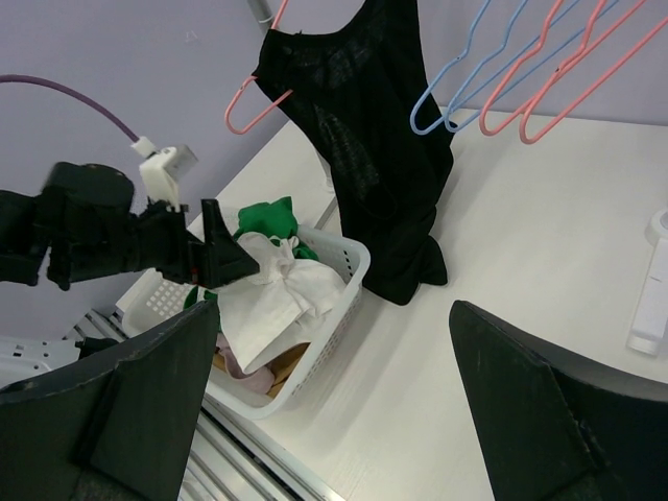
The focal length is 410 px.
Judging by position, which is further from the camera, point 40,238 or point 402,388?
point 402,388

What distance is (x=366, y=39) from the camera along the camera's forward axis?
1.679ft

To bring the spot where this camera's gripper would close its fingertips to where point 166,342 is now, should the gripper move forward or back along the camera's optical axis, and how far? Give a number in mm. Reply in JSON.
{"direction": "back", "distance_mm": 45}

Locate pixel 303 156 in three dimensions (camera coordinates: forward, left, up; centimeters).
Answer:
(92.5, 7.9, 22.4)

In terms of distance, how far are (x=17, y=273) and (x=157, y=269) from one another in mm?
132

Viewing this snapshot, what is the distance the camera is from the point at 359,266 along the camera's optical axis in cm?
53.8

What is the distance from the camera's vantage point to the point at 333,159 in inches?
22.08

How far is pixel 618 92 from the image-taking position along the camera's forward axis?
2.086ft

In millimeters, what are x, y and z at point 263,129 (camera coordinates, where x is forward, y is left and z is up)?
(1048, 192, 321)

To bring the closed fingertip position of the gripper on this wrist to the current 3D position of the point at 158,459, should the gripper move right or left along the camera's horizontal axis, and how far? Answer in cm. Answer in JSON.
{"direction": "left", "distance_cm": 4.2}

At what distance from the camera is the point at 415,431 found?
489mm

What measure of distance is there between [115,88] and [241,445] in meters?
0.675

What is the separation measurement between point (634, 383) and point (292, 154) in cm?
91.7

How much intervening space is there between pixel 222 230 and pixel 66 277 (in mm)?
155

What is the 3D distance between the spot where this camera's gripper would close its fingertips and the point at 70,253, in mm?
330

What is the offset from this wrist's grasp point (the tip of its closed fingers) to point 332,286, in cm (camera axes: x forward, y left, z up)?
(39.8, 0.6, -2.3)

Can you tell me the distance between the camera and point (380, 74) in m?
0.534

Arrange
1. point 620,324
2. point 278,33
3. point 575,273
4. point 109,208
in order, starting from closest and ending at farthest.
point 109,208
point 278,33
point 620,324
point 575,273

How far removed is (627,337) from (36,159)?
930 millimetres

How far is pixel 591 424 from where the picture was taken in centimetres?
6.8

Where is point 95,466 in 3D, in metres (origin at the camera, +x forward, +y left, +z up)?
(0.074, 0.044, -0.039)

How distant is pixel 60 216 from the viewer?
1.162ft

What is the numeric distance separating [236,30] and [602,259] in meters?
0.854

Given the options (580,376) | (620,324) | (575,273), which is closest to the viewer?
(580,376)

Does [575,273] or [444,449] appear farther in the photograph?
[575,273]

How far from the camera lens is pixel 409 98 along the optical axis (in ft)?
1.909

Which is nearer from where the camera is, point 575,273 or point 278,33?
point 278,33
